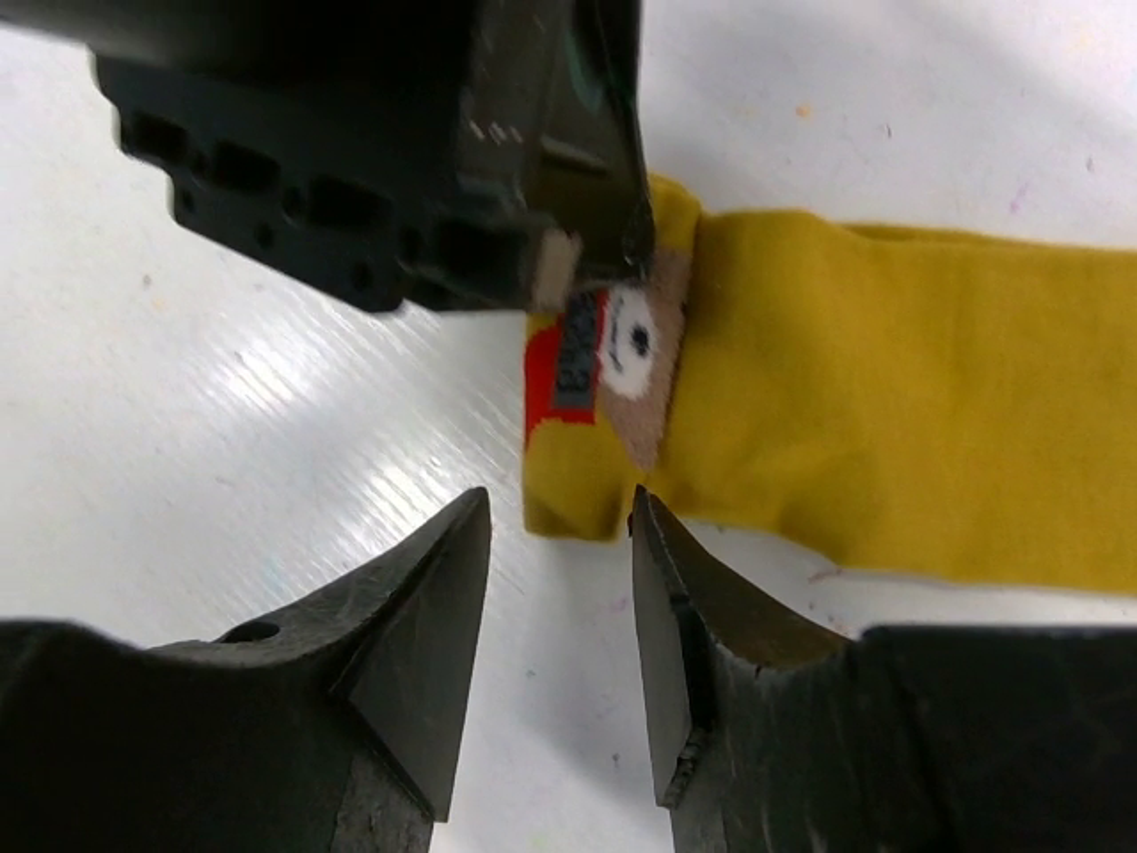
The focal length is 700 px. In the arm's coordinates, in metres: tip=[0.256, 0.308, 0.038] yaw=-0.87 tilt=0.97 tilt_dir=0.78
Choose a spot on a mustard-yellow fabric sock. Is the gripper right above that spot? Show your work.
Mustard-yellow fabric sock: at (906, 400)
Where the gripper would land: (570, 507)
Offset right in the picture ≈ 0.079 m
Offset up in the picture ≈ 0.026 m
Picture right, in the arm's axes = (cos(yaw), sin(yaw)) = (cos(-0.87), sin(-0.87)) = (0.645, -0.764)
Picture up, in the arm's axes = (-sin(yaw), cos(yaw)) = (0.764, 0.645)
Move = offset right × picture right + offset up × picture up = 0.079 × (0.645, -0.764) + 0.026 × (0.764, 0.645) = (0.071, -0.044) m
New position = tip + move = (0.256, 0.308) + (0.071, -0.044) = (0.327, 0.264) m
Length of the move = √(0.071² + (-0.044)²) = 0.084 m
Lined up (within 0.02 m)? 0.084 ≥ 0.02, so no
